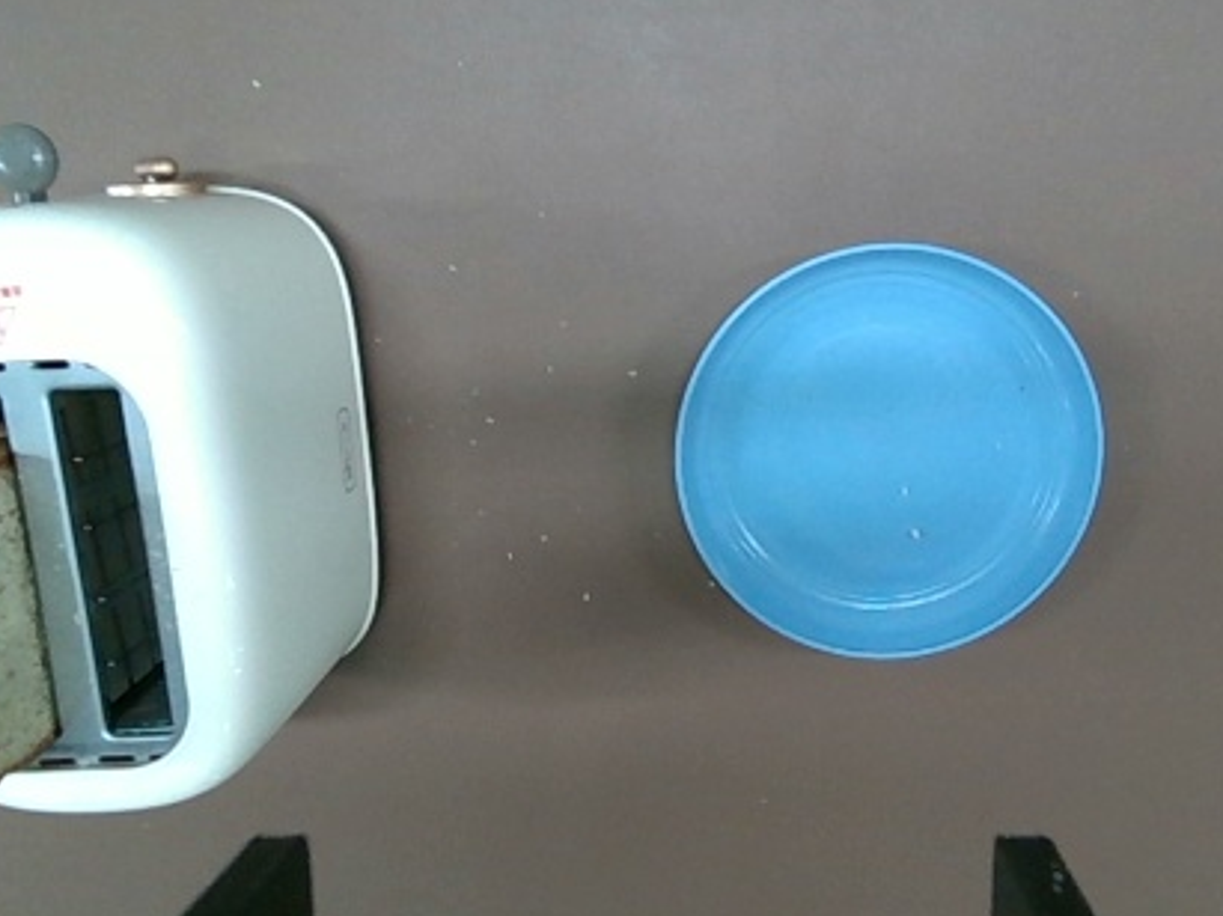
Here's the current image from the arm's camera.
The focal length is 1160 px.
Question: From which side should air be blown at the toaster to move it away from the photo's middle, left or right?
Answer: right

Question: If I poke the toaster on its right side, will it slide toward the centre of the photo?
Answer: no

